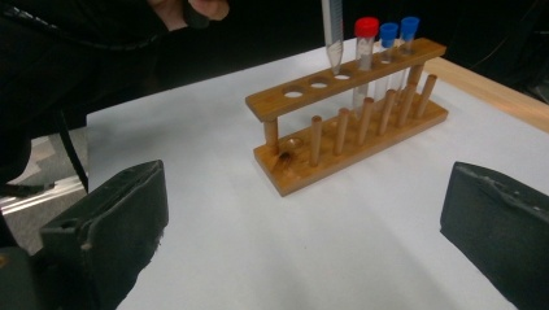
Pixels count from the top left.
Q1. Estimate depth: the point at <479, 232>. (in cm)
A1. 7.5 centimetres, roughly.

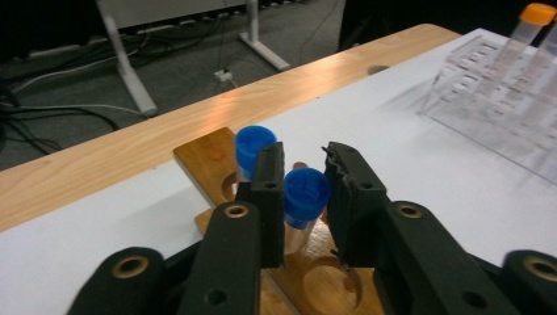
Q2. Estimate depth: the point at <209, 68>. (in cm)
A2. 158.5 centimetres, roughly.

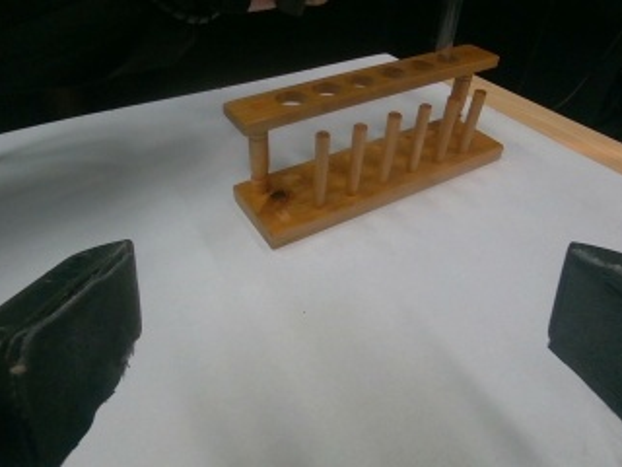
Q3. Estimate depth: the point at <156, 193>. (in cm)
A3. 35.1 centimetres, roughly.

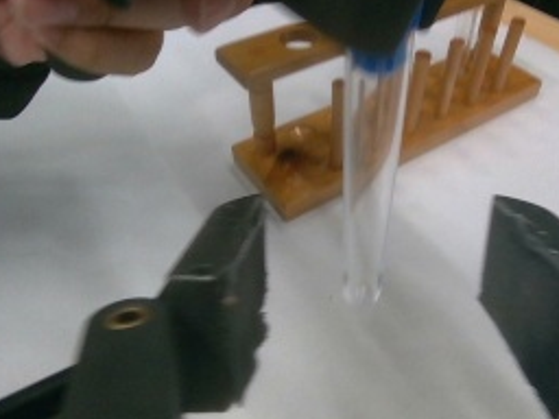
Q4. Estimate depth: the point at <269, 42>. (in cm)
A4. 26.6 centimetres, roughly.

